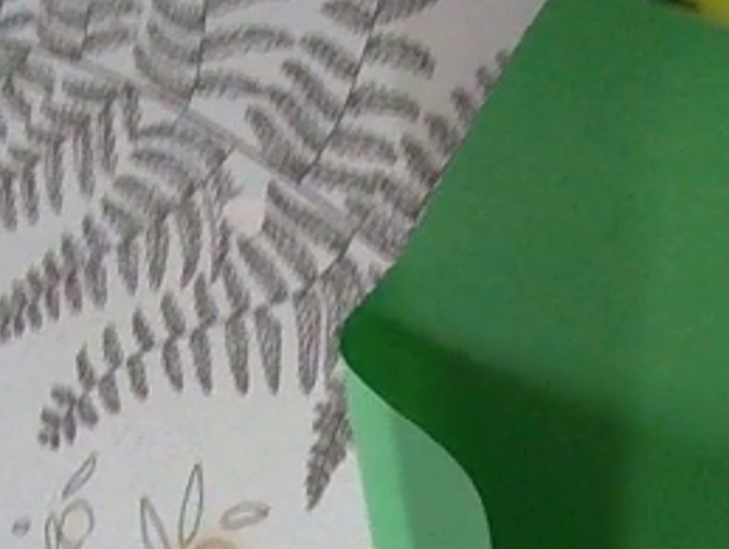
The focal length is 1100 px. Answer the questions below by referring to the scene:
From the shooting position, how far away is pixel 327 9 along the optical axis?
0.156 meters

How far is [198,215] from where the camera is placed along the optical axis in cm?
15.5

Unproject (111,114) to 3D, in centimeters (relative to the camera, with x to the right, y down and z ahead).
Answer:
(-3.7, -2.3, 17.0)

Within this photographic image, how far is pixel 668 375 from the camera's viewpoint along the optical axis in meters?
0.112

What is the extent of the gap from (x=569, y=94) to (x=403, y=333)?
0.034 metres

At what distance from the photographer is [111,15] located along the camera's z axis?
177 millimetres

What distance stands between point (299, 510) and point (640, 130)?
2.34 inches

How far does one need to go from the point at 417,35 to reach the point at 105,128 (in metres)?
0.051

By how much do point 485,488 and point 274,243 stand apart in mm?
47

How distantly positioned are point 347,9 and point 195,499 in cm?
6.8

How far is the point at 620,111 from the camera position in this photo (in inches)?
4.91

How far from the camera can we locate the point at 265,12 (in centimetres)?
16.1

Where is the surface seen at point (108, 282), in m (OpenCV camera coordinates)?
(-0.036, 0.002, 0.160)

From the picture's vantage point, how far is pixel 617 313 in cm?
11.7

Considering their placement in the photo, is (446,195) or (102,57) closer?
(446,195)

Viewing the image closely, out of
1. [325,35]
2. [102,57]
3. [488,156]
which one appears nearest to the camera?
[488,156]

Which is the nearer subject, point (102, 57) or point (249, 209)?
point (249, 209)

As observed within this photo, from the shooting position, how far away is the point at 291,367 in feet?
0.458

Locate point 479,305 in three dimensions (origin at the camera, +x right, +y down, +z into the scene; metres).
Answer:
(0.013, 0.004, 0.126)

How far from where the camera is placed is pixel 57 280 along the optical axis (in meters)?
0.165

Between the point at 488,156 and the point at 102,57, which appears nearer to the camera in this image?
the point at 488,156

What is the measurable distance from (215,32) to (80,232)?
1.36 inches

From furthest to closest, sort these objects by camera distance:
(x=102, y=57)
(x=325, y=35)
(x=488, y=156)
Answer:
(x=102, y=57) → (x=325, y=35) → (x=488, y=156)
